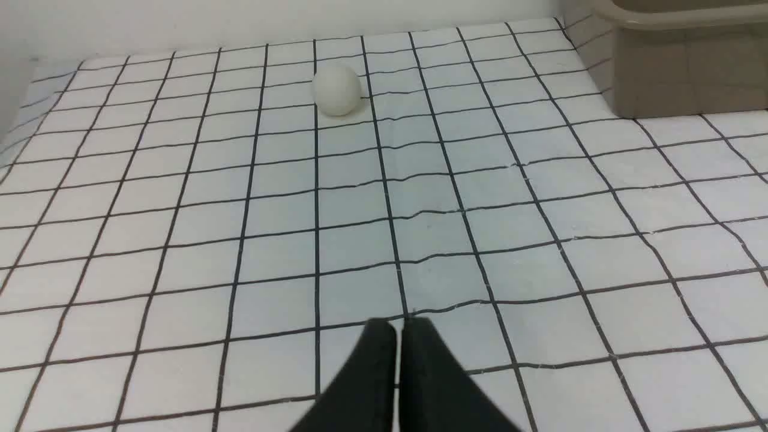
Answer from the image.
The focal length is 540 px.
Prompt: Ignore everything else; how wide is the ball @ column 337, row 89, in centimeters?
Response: 4.1 cm.

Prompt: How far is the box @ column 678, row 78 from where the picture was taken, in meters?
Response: 0.362 m.

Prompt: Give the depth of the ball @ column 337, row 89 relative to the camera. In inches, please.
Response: 16.6 in.

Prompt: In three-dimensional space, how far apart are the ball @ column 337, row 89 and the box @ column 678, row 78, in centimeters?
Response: 24.0 cm.

